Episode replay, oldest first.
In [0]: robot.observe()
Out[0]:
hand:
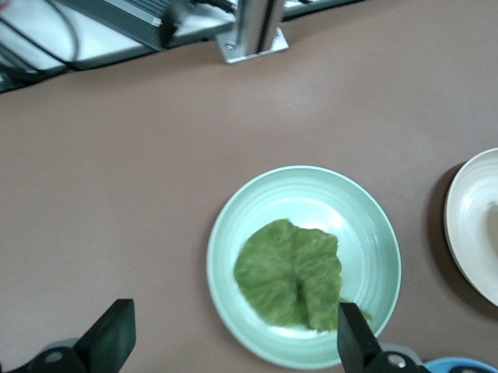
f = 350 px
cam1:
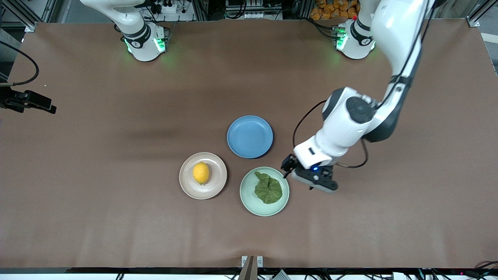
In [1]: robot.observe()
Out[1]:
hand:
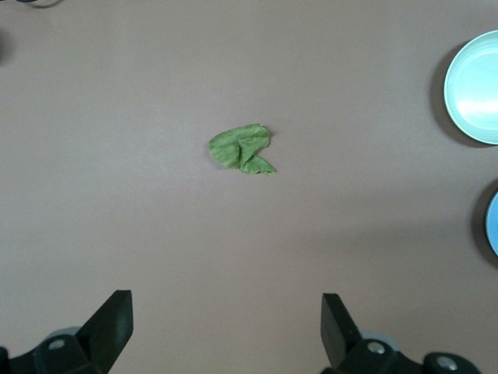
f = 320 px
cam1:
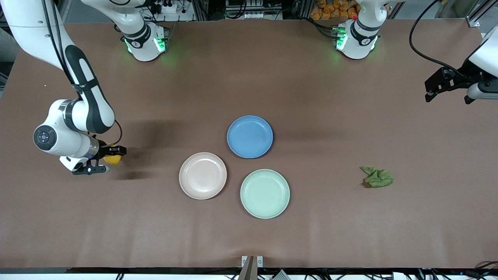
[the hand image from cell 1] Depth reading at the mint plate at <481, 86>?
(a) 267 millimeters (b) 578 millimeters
b
